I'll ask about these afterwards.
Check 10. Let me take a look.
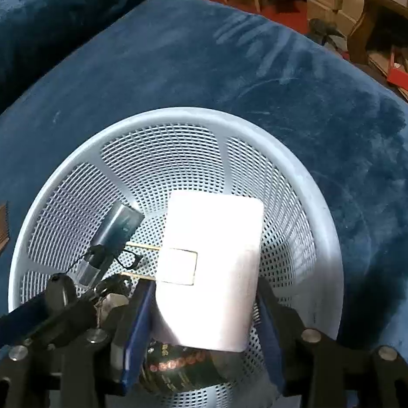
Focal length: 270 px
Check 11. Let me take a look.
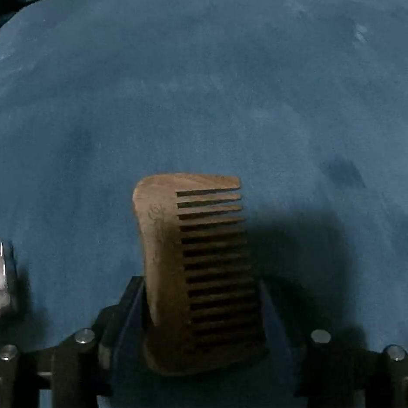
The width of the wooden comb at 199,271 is 4.7 centimetres.
